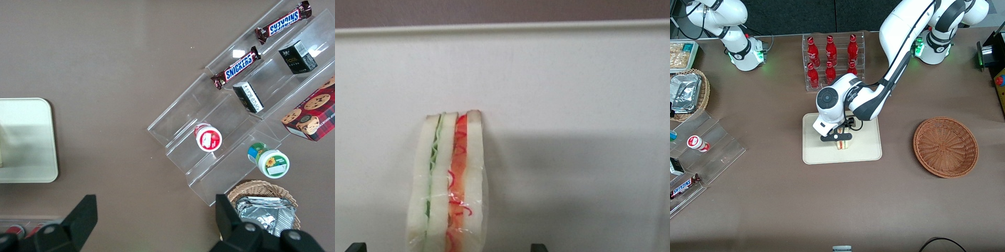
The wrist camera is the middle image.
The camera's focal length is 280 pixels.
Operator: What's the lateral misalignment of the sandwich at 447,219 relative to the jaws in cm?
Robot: Left: 0.3 centimeters.
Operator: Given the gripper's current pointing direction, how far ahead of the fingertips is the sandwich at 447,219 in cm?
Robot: Roughly 1.3 centimeters.
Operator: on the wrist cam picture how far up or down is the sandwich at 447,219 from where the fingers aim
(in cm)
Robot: Up: 1.2 centimeters.
